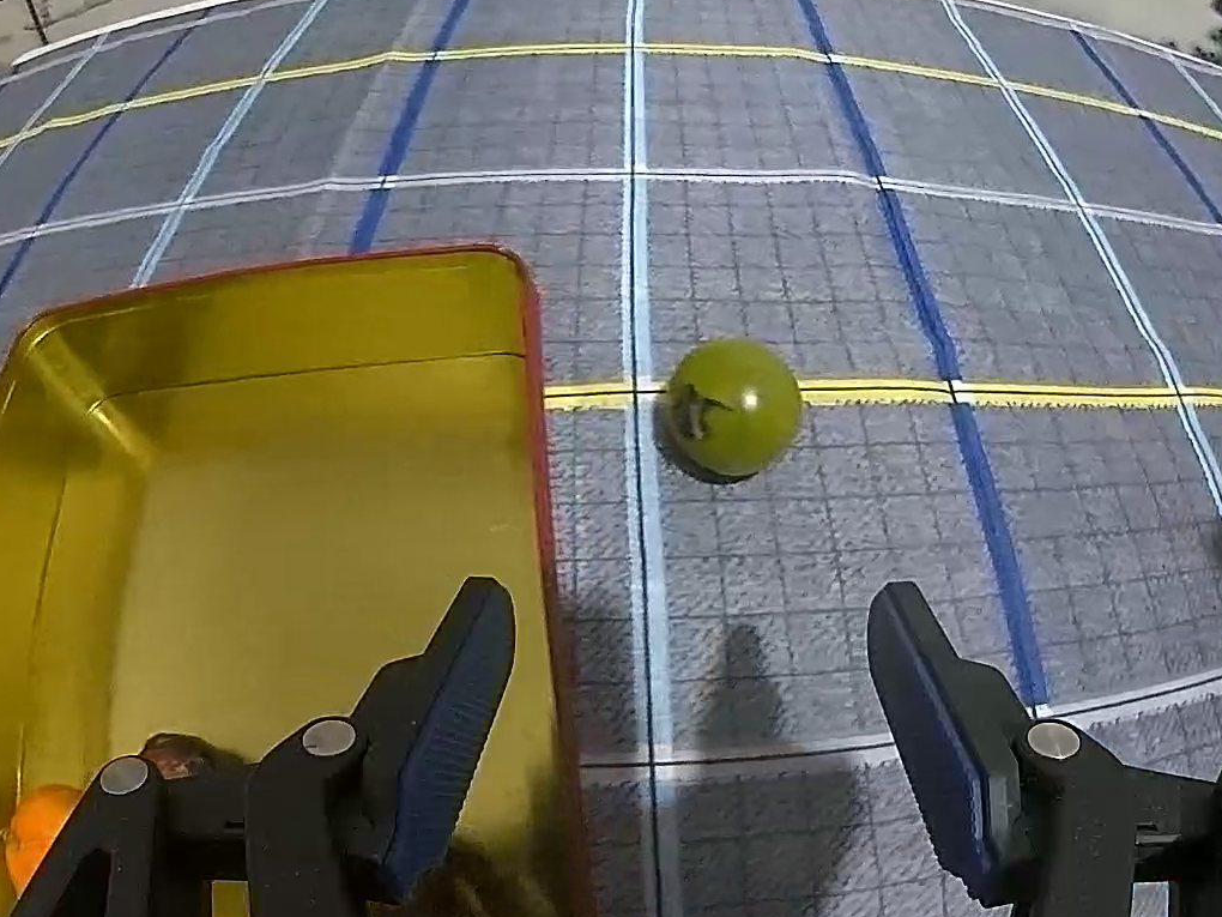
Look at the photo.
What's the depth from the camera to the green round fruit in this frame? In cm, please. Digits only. 18.7
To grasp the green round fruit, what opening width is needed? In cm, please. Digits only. 3.8
